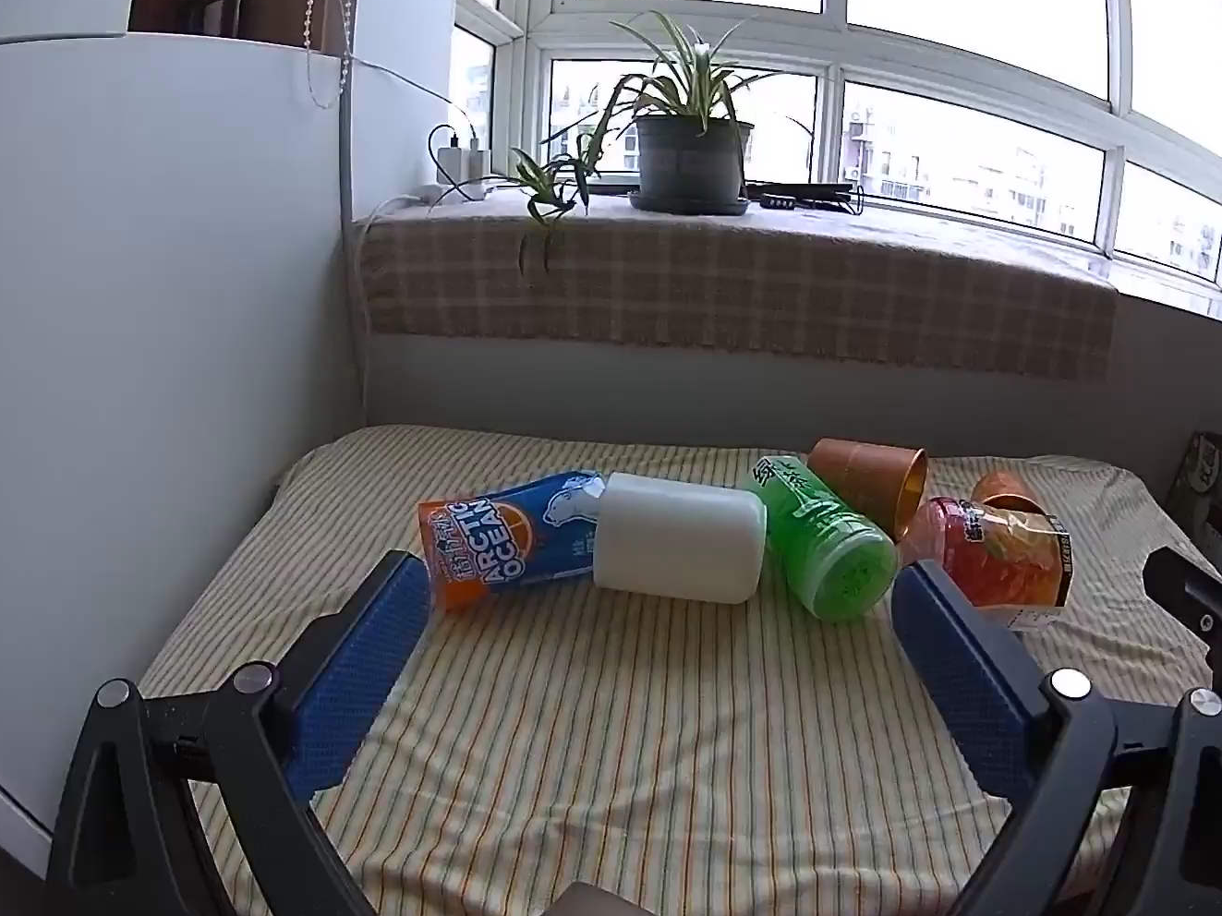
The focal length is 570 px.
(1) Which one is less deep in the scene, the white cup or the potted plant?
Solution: white cup
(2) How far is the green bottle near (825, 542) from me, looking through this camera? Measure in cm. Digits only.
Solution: 30.7
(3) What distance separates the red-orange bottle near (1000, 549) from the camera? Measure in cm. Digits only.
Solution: 27.0
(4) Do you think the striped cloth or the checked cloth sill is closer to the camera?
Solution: striped cloth
